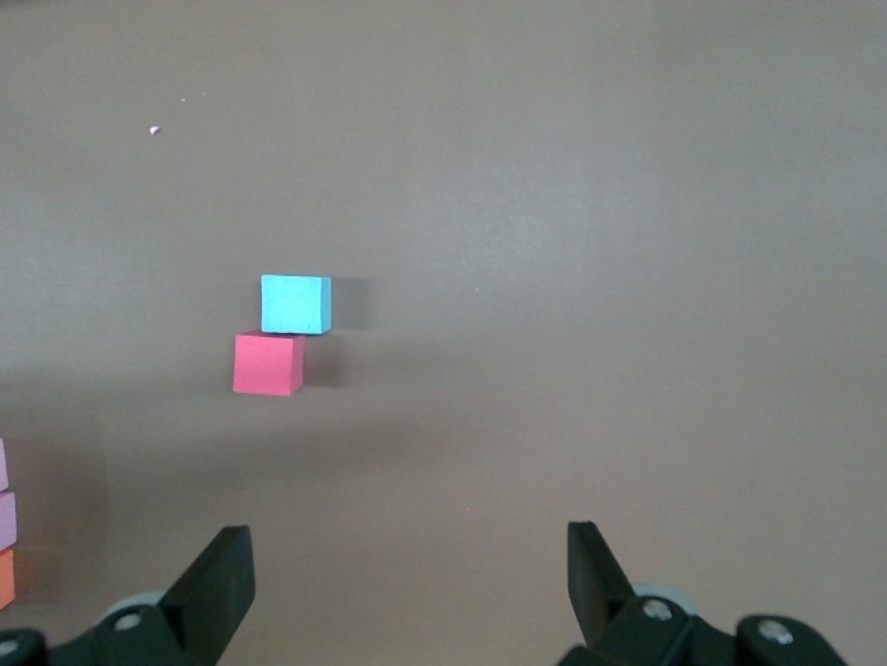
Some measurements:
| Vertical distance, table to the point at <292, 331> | 5.7 cm |
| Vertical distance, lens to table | 60.6 cm |
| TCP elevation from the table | 44.9 cm |
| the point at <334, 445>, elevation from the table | 0.0 cm |
